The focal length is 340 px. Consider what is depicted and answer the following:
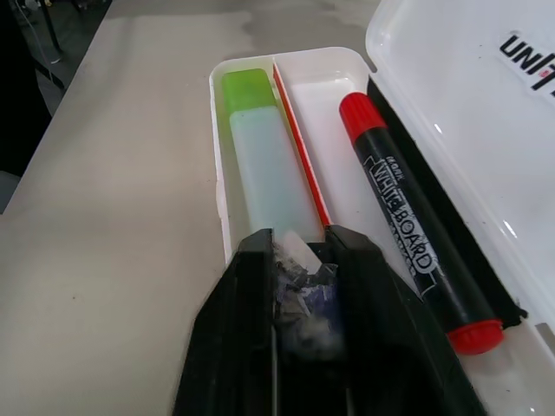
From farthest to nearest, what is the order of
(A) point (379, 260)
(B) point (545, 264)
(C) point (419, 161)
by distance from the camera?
(C) point (419, 161)
(B) point (545, 264)
(A) point (379, 260)

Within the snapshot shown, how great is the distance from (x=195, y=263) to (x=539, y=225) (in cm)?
12.3

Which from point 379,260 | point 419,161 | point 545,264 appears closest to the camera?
point 379,260

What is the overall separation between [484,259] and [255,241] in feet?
0.266

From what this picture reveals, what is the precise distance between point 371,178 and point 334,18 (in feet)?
0.639

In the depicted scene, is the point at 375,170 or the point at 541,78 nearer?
the point at 541,78

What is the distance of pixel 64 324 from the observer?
131mm

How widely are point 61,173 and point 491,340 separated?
0.205m

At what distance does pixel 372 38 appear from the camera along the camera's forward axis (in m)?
0.187

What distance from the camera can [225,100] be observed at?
0.570ft

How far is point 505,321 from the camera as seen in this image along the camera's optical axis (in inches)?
4.07

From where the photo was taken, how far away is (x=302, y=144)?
0.504 ft

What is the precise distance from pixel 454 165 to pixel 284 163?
2.68 inches

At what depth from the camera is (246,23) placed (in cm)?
27.7

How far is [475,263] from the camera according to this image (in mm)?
113

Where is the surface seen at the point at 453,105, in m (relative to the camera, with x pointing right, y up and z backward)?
(0.073, 0.042, -0.137)

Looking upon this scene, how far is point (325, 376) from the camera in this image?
0.229 feet

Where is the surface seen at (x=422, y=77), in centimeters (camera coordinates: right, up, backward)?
(6.8, 6.0, -15.5)

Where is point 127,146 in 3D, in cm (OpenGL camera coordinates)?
(-8.3, 3.5, -19.5)

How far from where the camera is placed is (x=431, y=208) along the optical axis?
0.411 ft

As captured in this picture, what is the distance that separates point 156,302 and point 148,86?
0.159 meters

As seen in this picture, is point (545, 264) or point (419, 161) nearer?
point (545, 264)
